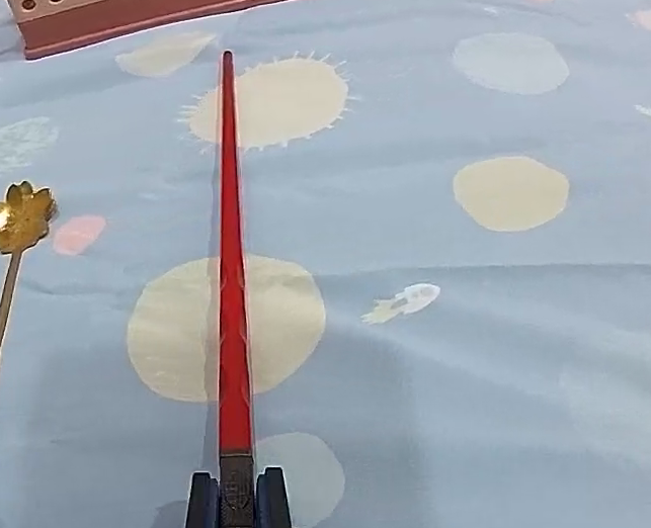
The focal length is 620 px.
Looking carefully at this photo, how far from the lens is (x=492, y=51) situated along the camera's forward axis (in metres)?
0.249

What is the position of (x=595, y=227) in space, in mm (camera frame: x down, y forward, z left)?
(-12, 170, -78)

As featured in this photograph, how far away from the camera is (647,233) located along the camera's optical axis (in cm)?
16.6

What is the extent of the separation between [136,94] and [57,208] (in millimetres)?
78

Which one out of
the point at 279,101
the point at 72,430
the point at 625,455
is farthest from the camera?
the point at 279,101

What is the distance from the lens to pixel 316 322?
16.0 cm

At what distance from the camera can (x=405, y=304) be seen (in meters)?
0.160

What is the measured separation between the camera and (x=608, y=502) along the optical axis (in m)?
0.115

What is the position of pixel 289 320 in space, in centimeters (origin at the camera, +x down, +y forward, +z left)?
(1.4, 16.2, 0.9)

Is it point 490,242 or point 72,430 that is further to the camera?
point 490,242

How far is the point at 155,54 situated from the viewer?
0.961 ft

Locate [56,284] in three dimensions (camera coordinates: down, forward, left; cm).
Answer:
(0.5, 18.4, 8.4)

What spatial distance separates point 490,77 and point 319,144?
0.252 feet

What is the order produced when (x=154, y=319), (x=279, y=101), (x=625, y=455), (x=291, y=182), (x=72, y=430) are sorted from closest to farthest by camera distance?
(x=625, y=455), (x=72, y=430), (x=154, y=319), (x=291, y=182), (x=279, y=101)

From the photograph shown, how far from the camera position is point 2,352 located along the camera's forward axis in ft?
0.546

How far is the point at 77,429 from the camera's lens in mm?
144

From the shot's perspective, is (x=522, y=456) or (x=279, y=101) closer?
(x=522, y=456)

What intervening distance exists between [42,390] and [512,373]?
0.121 m

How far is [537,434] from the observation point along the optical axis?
0.129 m

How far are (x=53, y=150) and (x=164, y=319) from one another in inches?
4.83

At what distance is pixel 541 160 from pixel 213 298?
0.113 meters

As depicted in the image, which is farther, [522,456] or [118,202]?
[118,202]

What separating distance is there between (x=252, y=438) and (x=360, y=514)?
0.099 ft
